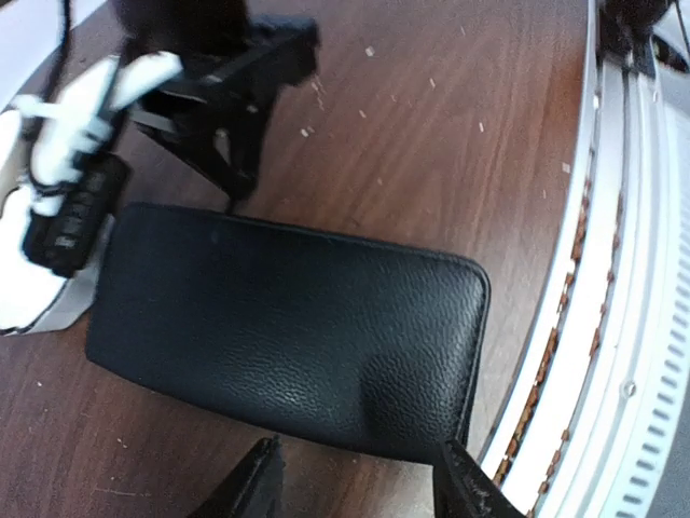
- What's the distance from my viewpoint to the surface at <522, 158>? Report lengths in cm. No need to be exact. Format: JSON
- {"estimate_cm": 23}
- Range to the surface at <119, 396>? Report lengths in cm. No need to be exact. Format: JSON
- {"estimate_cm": 19}
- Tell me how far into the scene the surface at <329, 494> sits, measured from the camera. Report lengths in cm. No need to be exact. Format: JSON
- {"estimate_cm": 17}
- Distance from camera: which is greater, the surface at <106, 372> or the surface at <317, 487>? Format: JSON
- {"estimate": "surface at <106, 372>"}
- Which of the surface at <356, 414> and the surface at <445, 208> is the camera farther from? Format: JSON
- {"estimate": "surface at <445, 208>"}
